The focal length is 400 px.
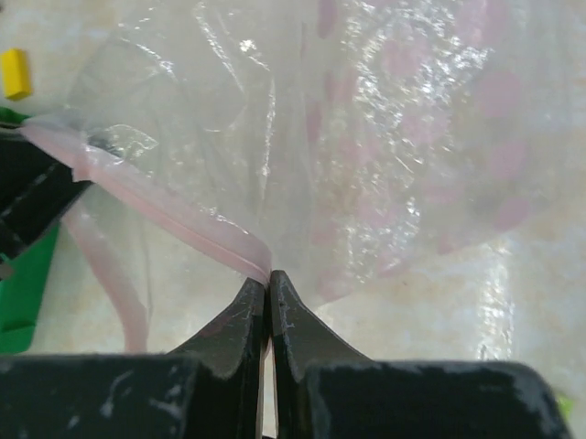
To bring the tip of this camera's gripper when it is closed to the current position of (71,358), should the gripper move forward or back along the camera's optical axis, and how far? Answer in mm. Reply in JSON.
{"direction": "back", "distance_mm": 116}

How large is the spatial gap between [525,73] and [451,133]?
6.6 cm

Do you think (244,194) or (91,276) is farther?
(91,276)

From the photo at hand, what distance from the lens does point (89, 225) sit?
0.386 metres

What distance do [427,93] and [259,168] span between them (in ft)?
0.483

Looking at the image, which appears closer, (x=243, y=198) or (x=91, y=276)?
(x=243, y=198)

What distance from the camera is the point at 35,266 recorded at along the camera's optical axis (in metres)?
0.374

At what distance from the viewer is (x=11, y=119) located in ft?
1.114

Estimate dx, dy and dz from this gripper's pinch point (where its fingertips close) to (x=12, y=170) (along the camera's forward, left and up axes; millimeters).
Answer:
(49, 136, 47)

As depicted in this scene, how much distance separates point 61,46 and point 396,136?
36.0cm

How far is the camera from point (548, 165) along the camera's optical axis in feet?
0.946

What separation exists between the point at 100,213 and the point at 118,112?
0.101m

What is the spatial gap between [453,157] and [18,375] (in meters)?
0.315

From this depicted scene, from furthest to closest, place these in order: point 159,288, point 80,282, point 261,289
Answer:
point 80,282 > point 159,288 > point 261,289

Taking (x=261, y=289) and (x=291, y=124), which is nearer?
(x=261, y=289)

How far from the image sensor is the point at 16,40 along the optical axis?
16.76 inches

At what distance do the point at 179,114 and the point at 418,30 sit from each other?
0.714 feet

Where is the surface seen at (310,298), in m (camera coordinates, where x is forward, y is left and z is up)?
(0.325, -0.014, -0.065)

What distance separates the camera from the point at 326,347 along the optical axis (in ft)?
0.258

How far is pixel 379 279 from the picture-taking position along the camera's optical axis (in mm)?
313

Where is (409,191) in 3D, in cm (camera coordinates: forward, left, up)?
(31.1, -9.0, 2.2)

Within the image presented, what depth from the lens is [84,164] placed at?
22.5 cm

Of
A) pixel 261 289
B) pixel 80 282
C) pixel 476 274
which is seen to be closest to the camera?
pixel 261 289

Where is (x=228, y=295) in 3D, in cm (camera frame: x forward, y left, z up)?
(34.5, 5.7, -6.7)

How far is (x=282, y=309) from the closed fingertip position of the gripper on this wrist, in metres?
0.047

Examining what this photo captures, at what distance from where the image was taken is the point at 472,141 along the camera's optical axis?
302 mm

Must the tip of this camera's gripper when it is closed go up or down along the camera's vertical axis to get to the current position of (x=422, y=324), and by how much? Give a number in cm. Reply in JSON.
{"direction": "down", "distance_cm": 5.8}
